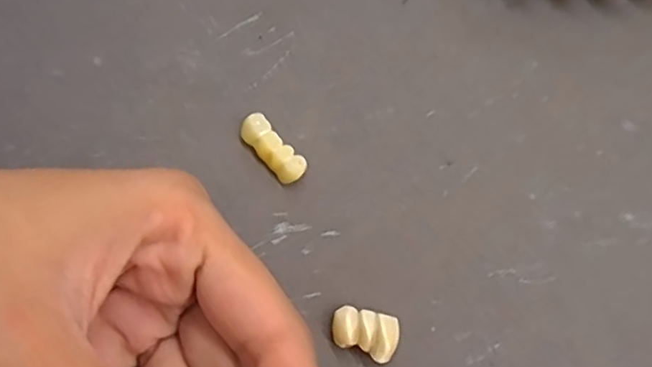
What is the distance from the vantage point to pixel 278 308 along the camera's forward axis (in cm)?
12.9

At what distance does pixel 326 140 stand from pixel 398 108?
1.18 inches

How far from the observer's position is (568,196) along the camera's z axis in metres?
0.211

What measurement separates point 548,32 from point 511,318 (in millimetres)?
112

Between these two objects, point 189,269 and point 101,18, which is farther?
point 101,18

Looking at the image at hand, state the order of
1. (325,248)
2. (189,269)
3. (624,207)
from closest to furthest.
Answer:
(189,269), (325,248), (624,207)

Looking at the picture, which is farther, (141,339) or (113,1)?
(113,1)

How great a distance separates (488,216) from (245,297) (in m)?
0.107

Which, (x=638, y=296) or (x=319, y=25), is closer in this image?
(x=638, y=296)

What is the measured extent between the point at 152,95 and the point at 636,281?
180mm

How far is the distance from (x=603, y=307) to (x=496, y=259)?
3.7cm

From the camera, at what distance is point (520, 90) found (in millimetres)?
221

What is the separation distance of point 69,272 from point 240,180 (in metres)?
0.086

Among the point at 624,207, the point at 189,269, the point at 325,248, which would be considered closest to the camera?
the point at 189,269

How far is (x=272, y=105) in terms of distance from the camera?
210 millimetres

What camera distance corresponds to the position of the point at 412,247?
19.8 cm

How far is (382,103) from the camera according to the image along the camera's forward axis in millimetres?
216

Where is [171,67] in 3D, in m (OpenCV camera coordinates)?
(-0.059, -0.044, 0.212)

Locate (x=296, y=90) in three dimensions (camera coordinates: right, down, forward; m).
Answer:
(-0.011, -0.035, 0.214)

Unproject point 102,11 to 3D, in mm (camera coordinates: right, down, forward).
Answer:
(-88, -67, 215)

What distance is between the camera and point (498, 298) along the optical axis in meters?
0.198

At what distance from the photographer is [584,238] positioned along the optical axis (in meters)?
0.208

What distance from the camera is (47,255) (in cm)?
11.8
